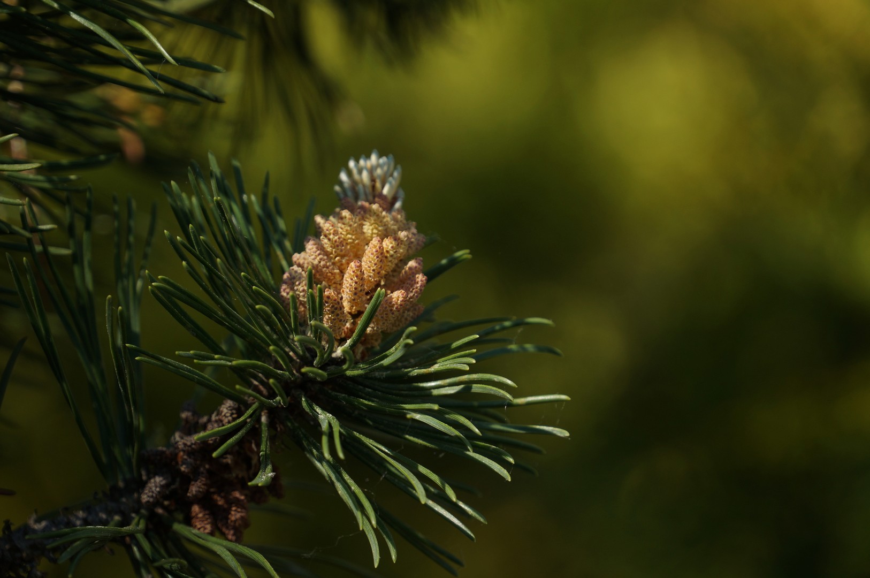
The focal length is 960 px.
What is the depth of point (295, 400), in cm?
17.7
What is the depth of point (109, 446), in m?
0.186
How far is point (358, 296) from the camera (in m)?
0.174
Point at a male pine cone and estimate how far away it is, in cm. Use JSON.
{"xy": [363, 255], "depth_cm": 17.9}
